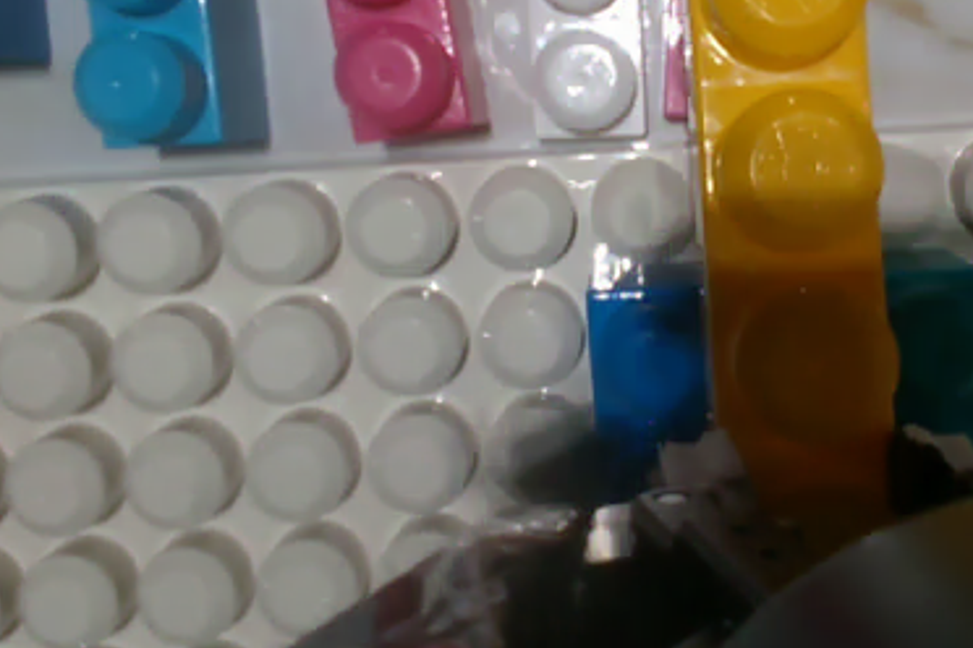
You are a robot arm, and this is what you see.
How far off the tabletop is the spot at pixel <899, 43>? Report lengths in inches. 0.0 inches.
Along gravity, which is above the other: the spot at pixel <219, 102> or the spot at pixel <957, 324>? The spot at pixel <957, 324>.
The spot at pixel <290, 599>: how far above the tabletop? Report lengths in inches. 1.4 inches.
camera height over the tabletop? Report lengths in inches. 13.4 inches.
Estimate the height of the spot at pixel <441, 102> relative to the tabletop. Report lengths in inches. 1.9 inches.
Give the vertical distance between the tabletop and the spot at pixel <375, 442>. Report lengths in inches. 1.3 inches.
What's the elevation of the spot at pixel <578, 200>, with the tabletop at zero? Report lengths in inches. 1.0 inches.
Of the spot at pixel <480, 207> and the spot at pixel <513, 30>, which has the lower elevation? The spot at pixel <513, 30>.
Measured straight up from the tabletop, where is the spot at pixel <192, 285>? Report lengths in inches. 1.1 inches.
